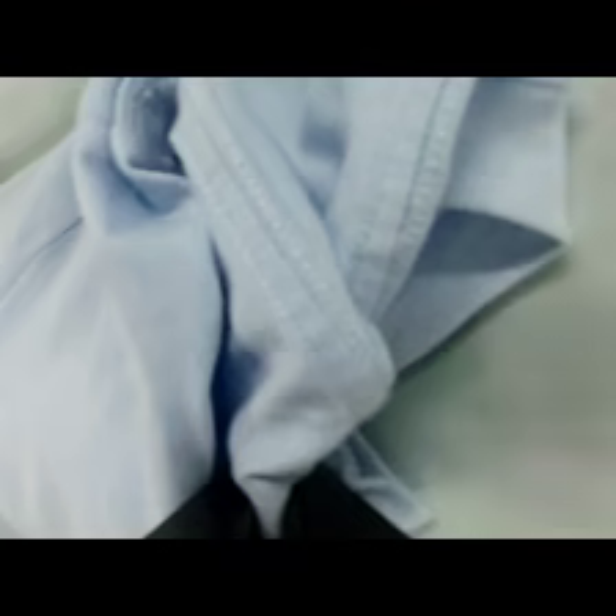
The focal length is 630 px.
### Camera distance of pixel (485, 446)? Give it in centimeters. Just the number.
14

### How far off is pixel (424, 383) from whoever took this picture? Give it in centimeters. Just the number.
15

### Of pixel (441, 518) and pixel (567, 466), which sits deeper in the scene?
pixel (441, 518)

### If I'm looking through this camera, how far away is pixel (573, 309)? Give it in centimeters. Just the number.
12

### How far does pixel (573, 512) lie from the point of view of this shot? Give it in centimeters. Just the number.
14

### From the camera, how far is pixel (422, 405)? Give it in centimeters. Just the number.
15

